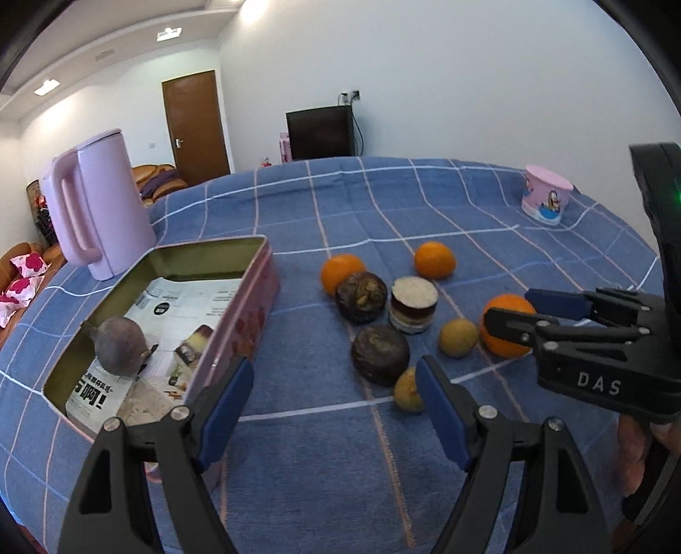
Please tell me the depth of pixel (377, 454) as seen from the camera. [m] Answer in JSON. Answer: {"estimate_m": 0.115}
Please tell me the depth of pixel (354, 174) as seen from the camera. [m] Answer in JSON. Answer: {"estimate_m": 0.392}
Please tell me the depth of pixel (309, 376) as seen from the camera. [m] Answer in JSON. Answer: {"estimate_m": 0.160}
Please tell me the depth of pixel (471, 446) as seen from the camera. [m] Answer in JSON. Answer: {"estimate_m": 0.059}
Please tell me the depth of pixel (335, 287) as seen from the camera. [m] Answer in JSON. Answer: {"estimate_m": 0.206}
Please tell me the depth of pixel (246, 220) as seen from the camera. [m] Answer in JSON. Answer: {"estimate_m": 0.365}
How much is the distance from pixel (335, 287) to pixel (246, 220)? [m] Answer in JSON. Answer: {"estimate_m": 0.232}
